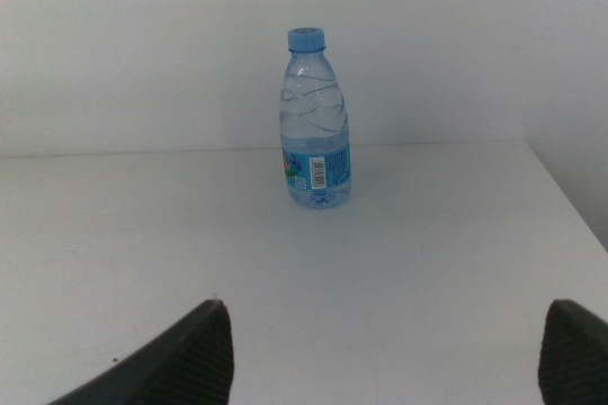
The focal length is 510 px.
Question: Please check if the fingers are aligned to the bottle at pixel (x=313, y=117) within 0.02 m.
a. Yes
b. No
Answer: b. No

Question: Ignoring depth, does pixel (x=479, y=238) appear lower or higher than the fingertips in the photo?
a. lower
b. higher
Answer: b. higher

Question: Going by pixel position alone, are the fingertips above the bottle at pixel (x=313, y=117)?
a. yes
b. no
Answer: b. no

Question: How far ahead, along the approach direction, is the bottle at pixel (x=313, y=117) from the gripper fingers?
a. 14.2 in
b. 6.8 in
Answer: a. 14.2 in

